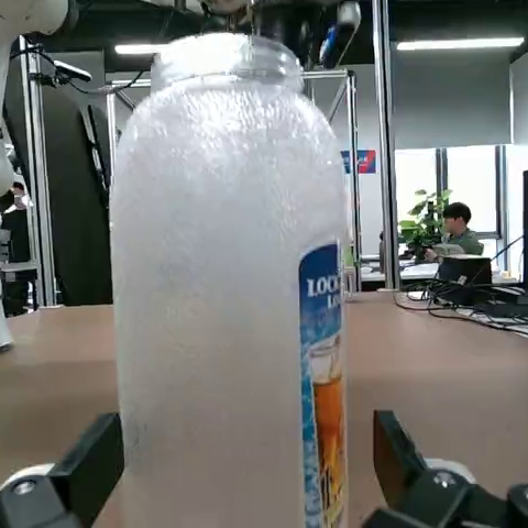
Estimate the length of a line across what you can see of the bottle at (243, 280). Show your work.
Real size ~ 7.5 cm
Endpoints: (114, 280), (340, 280)
Size in the image = 340 - 114 = 226 px
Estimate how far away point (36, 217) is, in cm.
133.0
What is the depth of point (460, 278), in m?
1.142
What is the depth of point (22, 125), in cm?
138.3
